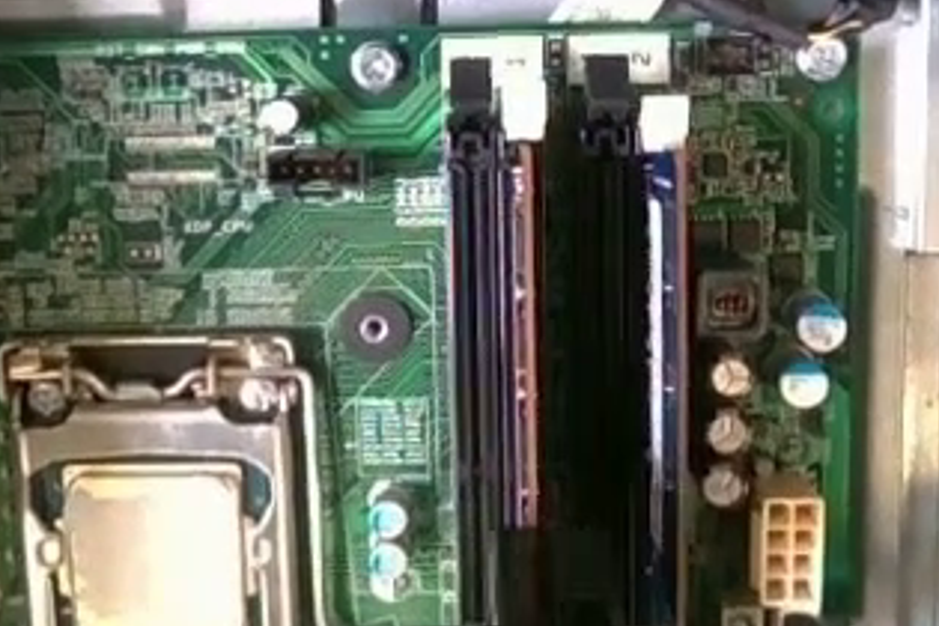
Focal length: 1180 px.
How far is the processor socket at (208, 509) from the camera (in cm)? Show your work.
Physical size ~ 4.9 cm
Edges: (26, 532), (313, 496)
Apparent size = sqrt((313 - 26)**2 + (532 - 496)**2) = 289 px
Distance from the camera = focal length * physical size / apparent size = 1180 * 4.9 / 289 = 20.0 cm
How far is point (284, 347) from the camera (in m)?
0.196
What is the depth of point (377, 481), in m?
0.201
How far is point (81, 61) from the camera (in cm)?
19.3
